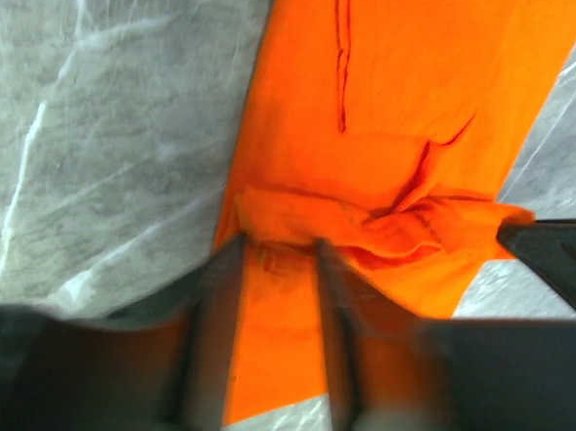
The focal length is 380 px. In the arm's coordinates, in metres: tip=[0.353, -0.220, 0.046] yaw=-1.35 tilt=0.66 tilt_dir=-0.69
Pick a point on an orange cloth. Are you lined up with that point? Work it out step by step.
Orange cloth: at (404, 78)
Going straight down, the gripper lands at: (263, 228)
Error right in the image ~ 0.074 m
Error up in the image ~ 0.053 m
Image right, in the arm's axes = (cos(yaw), sin(yaw)) = (cos(-1.35), sin(-1.35)) = (0.219, -0.976)
Image up, in the arm's axes = (-sin(yaw), cos(yaw)) = (0.976, 0.219)
Move = error right * image right + error up * image up = 0.074 * (0.219, -0.976) + 0.053 * (0.976, 0.219) = (0.068, -0.061) m
Target = tip + move = (0.353, -0.220) + (0.068, -0.061) = (0.421, -0.281) m
Length of the move = sqrt(0.068**2 + (-0.061)**2) = 0.091 m
Lined up (within 0.02 m)? 0.091 >= 0.02, so no
